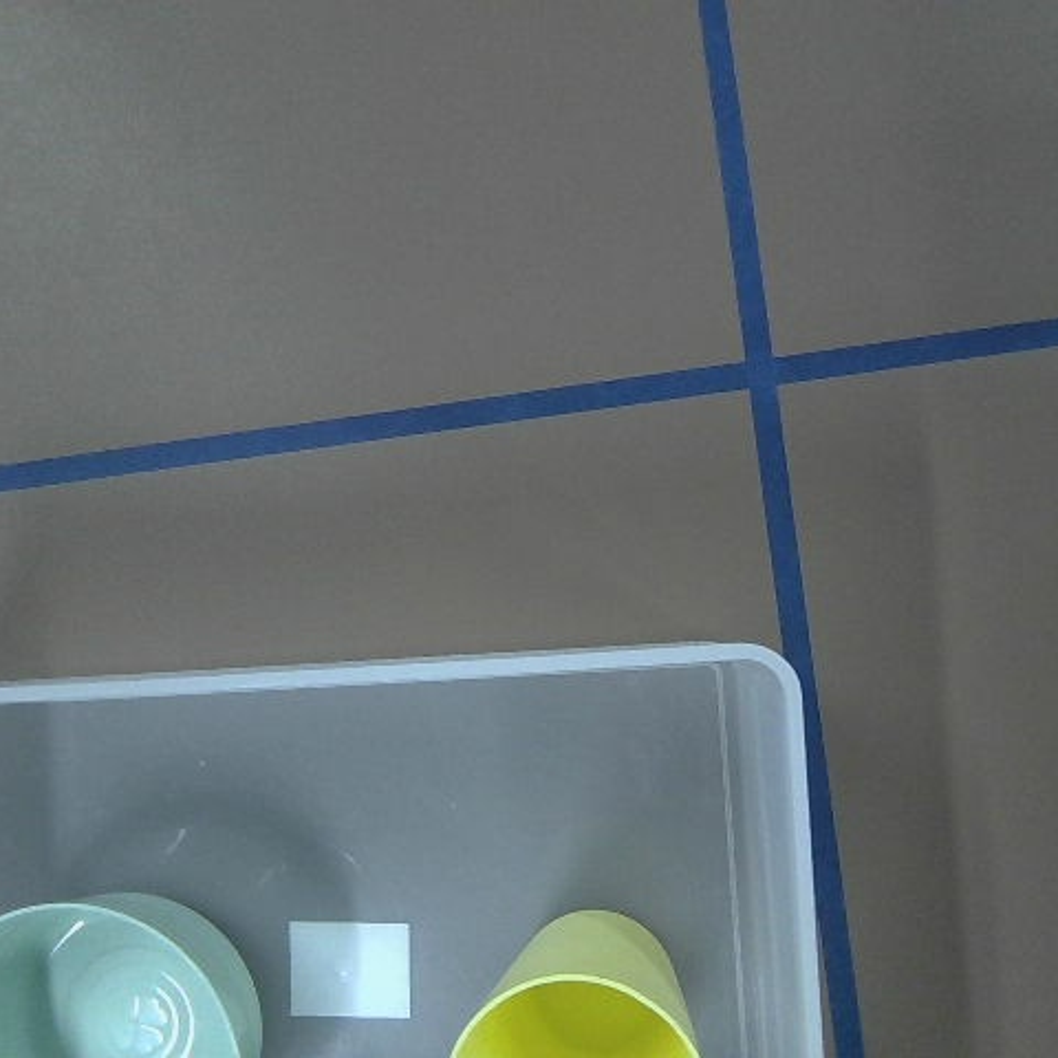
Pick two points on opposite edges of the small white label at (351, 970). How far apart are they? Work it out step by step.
True span ≈ 4.6 cm
Opposite edges: (289, 970), (411, 970)
Span in the image = 411 - 289 = 122 px
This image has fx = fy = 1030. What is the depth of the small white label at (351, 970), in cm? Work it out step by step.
Depth = focal length · true span / span in the image = 1030 · 4.6 / 122 = 38.8 cm
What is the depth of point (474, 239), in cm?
37.3
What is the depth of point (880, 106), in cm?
36.1
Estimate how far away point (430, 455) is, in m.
0.375
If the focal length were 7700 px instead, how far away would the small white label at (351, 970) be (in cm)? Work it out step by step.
Depth = focal length · true span / span in the image = 7700 · 4.6 / 122 = 290.3 cm
